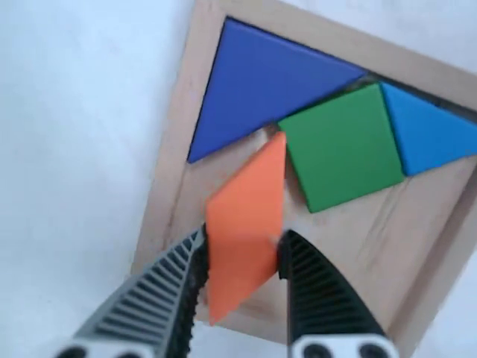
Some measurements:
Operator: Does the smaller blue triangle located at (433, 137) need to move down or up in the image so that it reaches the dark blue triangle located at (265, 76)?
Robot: up
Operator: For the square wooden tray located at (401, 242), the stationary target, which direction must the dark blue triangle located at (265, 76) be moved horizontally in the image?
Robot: right
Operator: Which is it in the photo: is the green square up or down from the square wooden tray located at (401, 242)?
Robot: up
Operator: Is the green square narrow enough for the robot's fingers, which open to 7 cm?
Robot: yes
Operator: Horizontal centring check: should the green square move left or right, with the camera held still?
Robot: left
